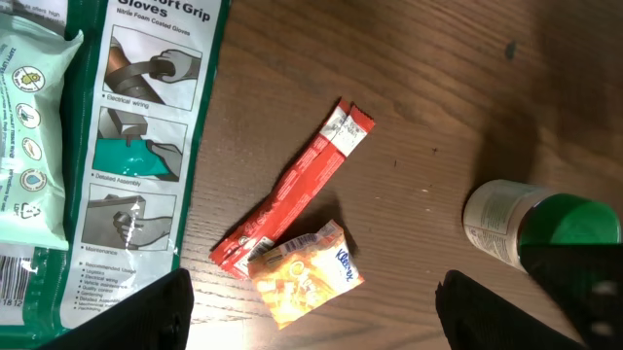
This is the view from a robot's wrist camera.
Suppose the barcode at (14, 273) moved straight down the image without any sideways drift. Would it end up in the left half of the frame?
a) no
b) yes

b) yes

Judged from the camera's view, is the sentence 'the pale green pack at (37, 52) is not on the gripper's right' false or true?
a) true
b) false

a) true

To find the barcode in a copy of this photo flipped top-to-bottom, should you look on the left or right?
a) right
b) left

b) left

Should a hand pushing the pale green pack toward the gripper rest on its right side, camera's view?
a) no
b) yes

a) no

